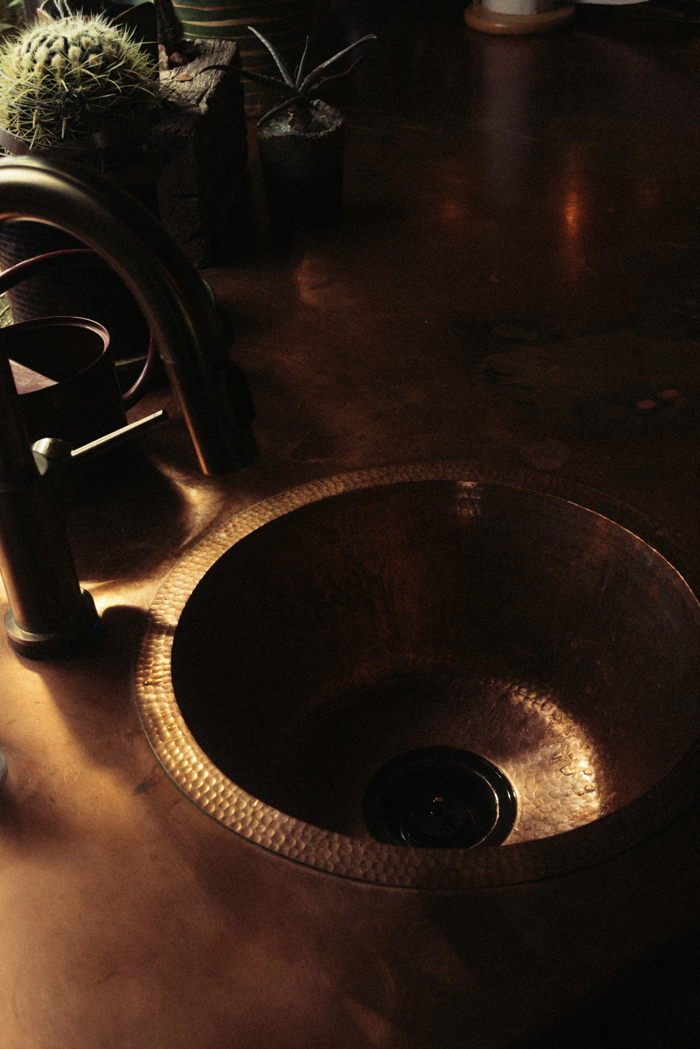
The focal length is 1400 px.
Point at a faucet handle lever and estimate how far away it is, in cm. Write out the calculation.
Position in the image: (98, 445)
Edges: (35, 457), (167, 421)
Apparent size = √((167 − 35)² + (457 − 421)²) = 137 px
Real size ≈ 6.9 cm
Depth = focal length × real size / apparent size = 1400 × 6.9 / 137 = 70.5 cm
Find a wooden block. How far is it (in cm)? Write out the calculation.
Position in the image: (205, 155)
Edges: (205, 40), (207, 264)
Apparent size = √((207 − 205)² + (264 − 40)²) = 224 px
Real size ≈ 16.6 cm
Depth = focal length × real size / apparent size = 1400 × 16.6 / 224 = 103.8 cm
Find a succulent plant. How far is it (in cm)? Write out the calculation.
Position in the image: (301, 79)
Edges: (248, 79), (376, 38)
Apparent size = √((376 − 248)² + (79 − 38)²) = 134 px
Real size ≈ 10.2 cm
Depth = focal length × real size / apparent size = 1400 × 10.2 / 134 = 106.6 cm
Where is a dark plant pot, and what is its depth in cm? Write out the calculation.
Position in the image: (302, 168)
Edges: (302, 225), (312, 103)
Apparent size = √((312 − 302)² + (225 − 103)²) = 122 px
Real size ≈ 9.3 cm
Depth = focal length × real size / apparent size = 1400 × 9.3 / 122 = 106.7 cm
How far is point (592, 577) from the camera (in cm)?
80.6
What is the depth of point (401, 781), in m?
0.831
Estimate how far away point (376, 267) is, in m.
1.032
